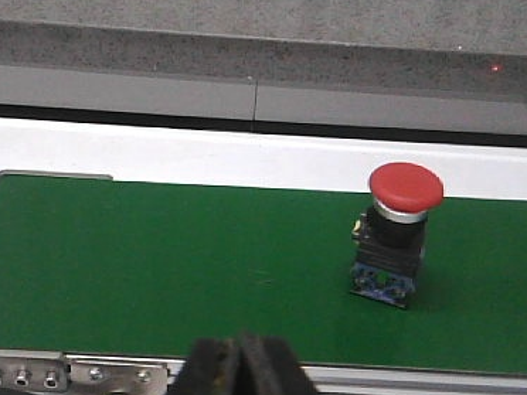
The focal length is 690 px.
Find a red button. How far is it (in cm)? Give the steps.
Pixel: (403, 227)
Endpoints: (372, 299), (412, 164)
Span in pixels = √((412 - 372)² + (299 - 164)²) = 141 px
Real span ≈ 7.8 cm
Depth = focal length × real span / span in pixels = 690 × 7.8 / 141 = 38.2 cm
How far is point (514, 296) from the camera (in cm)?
40.1
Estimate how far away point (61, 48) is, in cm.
61.0
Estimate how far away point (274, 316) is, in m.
0.382
